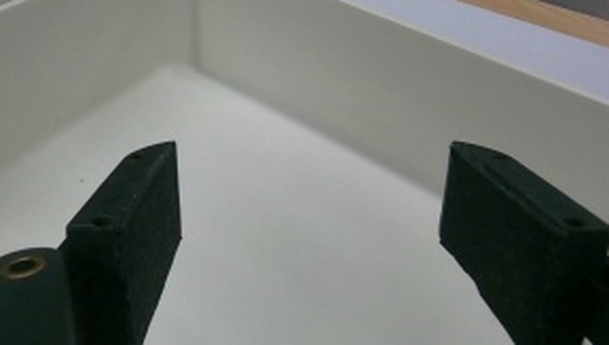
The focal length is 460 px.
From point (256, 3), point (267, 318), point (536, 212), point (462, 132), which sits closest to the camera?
point (536, 212)

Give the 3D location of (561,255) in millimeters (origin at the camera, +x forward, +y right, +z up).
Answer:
(73, 39, -12)

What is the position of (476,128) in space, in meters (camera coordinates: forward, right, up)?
(0.225, 0.082, 0.022)

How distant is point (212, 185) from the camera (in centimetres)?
24.3

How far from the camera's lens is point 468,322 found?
20.7cm

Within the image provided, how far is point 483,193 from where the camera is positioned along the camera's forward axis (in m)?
0.091

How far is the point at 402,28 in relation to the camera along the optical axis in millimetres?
219

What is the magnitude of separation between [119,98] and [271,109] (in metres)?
0.095

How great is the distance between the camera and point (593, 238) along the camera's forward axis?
7.2cm

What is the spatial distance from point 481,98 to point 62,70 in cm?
21.3

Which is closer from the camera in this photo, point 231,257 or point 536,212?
point 536,212

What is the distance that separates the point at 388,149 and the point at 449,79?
0.054m

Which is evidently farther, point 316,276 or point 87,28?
point 87,28

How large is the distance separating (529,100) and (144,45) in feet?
0.705

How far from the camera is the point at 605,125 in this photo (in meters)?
0.195

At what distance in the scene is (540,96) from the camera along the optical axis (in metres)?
0.203

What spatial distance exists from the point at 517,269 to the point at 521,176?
17 mm

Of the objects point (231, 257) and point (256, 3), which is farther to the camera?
point (256, 3)

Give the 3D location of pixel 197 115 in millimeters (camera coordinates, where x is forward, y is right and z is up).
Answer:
(277, -66, 35)

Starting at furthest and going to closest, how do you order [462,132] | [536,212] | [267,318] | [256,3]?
1. [256,3]
2. [462,132]
3. [267,318]
4. [536,212]

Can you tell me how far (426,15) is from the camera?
1.264 ft

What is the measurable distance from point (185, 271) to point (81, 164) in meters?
0.090

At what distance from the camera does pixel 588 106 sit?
0.195 m
